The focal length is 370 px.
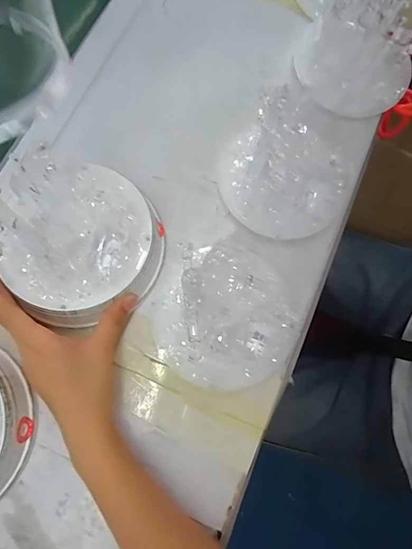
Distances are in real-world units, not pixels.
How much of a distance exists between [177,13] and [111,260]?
1.075 ft

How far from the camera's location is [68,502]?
308mm

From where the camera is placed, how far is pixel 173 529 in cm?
27.9

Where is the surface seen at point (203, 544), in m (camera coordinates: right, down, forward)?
(-0.002, 0.205, 0.283)

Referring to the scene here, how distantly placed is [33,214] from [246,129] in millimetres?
230

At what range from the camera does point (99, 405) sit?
284mm

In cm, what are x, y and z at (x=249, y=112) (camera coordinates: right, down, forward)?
(4.7, -17.6, 40.6)

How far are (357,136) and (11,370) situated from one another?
1.328 ft

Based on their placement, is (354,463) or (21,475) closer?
(21,475)

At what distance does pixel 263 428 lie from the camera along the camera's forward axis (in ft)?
1.077

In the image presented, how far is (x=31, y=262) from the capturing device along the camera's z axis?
31.6 cm

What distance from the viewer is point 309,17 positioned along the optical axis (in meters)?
0.454

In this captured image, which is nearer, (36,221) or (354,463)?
(36,221)

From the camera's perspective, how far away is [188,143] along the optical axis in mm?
397

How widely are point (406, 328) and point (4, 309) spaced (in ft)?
1.597

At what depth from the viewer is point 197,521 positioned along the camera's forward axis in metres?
0.307

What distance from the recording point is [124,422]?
32.2 centimetres

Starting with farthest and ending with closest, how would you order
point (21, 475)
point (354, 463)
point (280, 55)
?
point (354, 463), point (280, 55), point (21, 475)

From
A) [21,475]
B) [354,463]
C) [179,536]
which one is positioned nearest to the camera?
[179,536]

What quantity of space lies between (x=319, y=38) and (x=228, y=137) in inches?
5.79

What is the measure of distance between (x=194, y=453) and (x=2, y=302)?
0.658 feet

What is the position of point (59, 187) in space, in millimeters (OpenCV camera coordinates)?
(-130, -77, 332)

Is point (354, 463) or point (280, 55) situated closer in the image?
point (280, 55)
